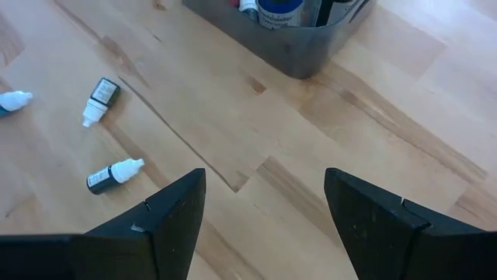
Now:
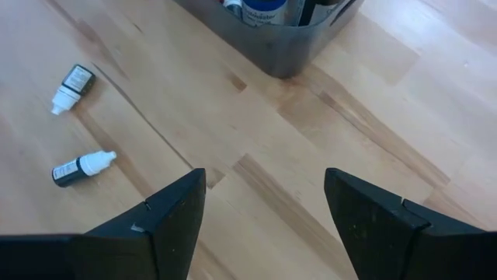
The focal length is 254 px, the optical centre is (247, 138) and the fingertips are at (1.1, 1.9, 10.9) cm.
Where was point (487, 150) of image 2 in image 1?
out of view
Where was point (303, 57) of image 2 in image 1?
[321, 57]
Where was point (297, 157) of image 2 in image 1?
[321, 157]
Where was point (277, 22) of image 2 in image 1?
[294, 23]
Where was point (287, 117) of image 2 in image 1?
[308, 117]
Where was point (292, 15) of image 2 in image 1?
[309, 16]
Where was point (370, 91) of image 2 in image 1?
[393, 86]
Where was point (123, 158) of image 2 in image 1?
[150, 165]
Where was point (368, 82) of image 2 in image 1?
[391, 76]
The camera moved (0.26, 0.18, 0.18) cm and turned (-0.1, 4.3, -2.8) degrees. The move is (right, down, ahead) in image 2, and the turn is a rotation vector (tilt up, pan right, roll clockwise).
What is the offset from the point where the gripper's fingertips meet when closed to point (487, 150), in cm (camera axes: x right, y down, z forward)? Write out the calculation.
Match in image 1: out of view, so can't triangulate
Depth by eye ≈ 20.8 cm
Right of the camera ≈ 19.9 cm
Down from the camera ≈ 1.0 cm
Offset = (right, down, depth) - fingertips = (19.9, 1.0, 20.8) - (1.1, 1.9, 10.9) = (18.8, -0.9, 9.9) cm
Between the fingers? no
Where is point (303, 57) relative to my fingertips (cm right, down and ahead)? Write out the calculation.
Match in image 1: (321, 57)
Lens distortion: small
Without the rotation = (321, 57) rotated by (0.1, -4.3, 2.8) degrees = (305, 61)
Disparity in y = 61 - 57 = 4 px, too small to triangulate
Depth by eye ≈ 19.9 cm
Right of the camera = (x - centre x) · depth / focal length = (303 - 247) · 19.9 / 254 = 4.4 cm
Down from the camera = (y - centre y) · depth / focal length = (57 - 138) · 19.9 / 254 = -6.3 cm
Offset = (right, down, depth) - fingertips = (4.4, -6.3, 19.9) - (1.1, 1.9, 10.9) = (3.3, -8.2, 9.0) cm
Between the fingers? no
